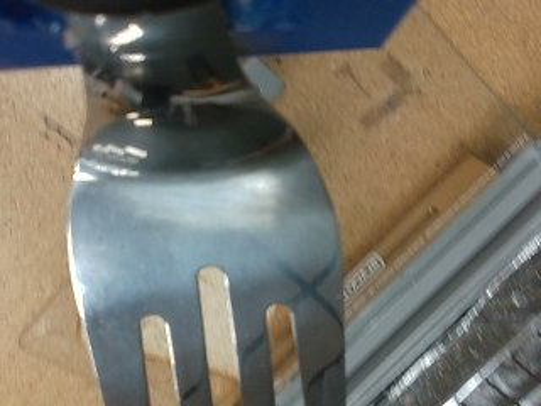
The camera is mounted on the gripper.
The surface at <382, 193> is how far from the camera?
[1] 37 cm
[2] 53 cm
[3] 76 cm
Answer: [1]
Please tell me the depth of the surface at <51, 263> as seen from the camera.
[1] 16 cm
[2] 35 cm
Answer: [2]
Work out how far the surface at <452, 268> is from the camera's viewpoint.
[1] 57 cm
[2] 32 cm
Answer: [2]
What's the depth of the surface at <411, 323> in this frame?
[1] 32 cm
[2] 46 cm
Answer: [1]
